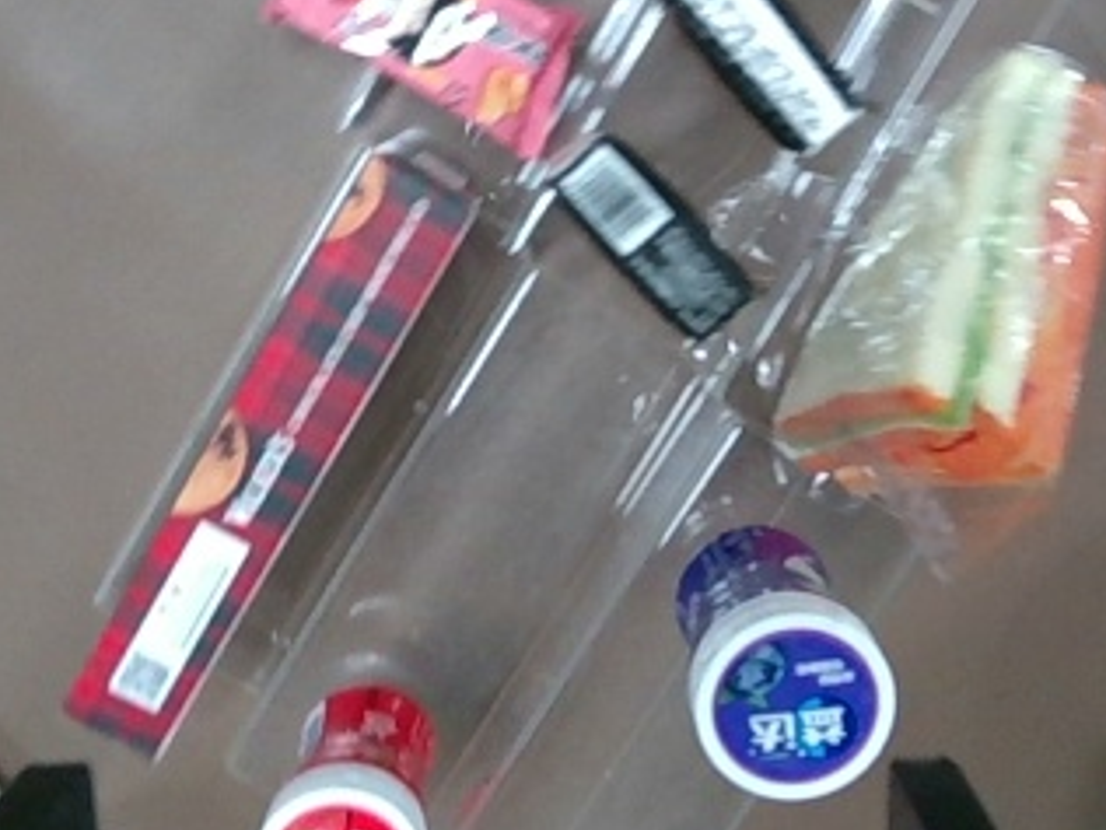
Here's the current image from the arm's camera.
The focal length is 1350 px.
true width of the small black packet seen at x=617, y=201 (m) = 0.028
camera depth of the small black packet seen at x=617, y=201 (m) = 0.428
